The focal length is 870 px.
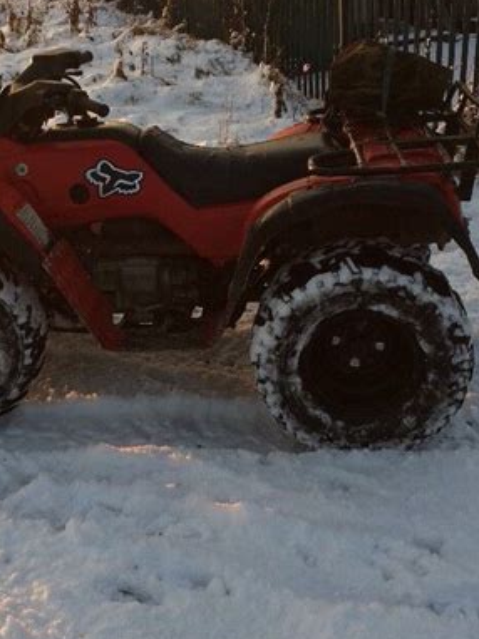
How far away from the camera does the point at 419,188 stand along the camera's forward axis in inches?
119

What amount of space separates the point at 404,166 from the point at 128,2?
510 inches

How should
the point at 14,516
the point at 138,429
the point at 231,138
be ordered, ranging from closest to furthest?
the point at 14,516
the point at 138,429
the point at 231,138

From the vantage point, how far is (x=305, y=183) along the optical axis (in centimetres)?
311

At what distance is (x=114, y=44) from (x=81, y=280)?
7706 mm

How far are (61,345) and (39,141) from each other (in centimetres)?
113

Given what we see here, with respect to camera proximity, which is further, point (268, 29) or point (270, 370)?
point (268, 29)

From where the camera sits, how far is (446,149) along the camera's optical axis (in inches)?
137

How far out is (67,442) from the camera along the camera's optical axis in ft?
11.0

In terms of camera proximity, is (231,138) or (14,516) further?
(231,138)

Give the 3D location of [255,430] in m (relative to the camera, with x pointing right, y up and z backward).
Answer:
(0.06, -0.44, -3.48)

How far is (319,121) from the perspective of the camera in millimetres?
3763

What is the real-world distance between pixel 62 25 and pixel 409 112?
10107 millimetres

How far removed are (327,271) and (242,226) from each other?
1.45 feet

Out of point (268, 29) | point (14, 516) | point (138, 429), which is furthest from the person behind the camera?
point (268, 29)

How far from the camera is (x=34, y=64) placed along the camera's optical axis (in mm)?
3353

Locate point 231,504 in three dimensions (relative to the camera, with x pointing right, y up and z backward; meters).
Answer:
(-0.03, -0.62, -2.93)

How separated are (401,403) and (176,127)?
4.93m

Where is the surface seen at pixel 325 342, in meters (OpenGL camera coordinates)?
(0.31, -0.08, -3.21)

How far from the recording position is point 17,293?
3274 mm

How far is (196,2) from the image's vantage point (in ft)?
38.0

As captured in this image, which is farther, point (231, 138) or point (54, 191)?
point (231, 138)

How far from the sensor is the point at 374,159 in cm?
313
